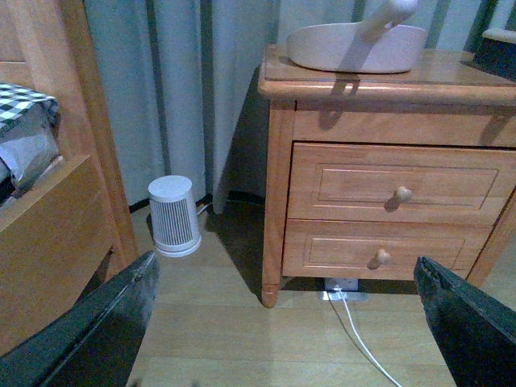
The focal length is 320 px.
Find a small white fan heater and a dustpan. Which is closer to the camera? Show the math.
Small white fan heater: pixel (175, 214), depth ≈ 80.8 cm
Dustpan: pixel (355, 47), depth ≈ 45.5 cm
Depths: 45.5 < 80.8
Closer to the camera: dustpan
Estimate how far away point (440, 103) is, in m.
0.45
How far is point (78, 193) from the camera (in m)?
0.45
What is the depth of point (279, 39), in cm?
71.7
